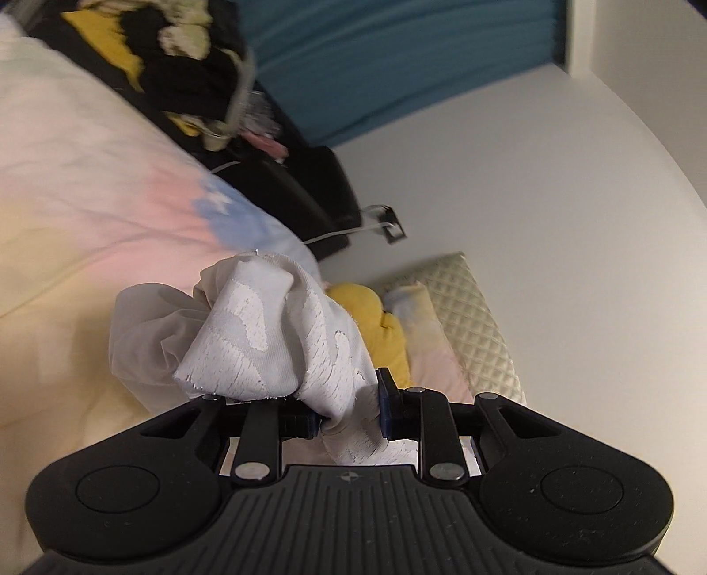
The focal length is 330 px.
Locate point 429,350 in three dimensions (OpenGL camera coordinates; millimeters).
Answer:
(273, -183, -1105)

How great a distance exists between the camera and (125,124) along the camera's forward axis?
35.9 centimetres

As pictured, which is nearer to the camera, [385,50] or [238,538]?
[238,538]

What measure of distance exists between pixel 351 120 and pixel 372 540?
1.91 metres

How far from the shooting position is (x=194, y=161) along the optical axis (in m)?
0.52

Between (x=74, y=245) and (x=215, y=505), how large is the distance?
34.3cm

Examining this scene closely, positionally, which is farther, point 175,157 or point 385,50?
point 385,50

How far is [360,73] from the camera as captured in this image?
54.10 inches

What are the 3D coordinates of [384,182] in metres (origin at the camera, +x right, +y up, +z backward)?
(0.176, 0.580, -1.604)

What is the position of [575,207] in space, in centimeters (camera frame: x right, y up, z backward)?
(102.0, 40.4, -120.2)

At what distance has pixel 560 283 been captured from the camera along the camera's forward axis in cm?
116.0

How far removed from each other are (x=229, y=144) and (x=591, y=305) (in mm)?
1533

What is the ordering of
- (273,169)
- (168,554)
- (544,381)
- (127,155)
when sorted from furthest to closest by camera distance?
(544,381) → (273,169) → (127,155) → (168,554)

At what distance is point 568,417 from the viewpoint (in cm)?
101.4

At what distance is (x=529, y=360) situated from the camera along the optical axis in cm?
114.0

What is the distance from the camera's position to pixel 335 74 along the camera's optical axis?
4.425 feet

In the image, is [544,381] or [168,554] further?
[544,381]

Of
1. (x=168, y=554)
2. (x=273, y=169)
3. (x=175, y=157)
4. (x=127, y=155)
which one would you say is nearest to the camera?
(x=168, y=554)

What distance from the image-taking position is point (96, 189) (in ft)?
0.97

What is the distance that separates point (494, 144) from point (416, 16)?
0.75 metres

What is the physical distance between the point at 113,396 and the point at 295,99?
1.61 meters

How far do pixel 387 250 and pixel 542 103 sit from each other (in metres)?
1.26

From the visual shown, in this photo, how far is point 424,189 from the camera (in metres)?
1.51
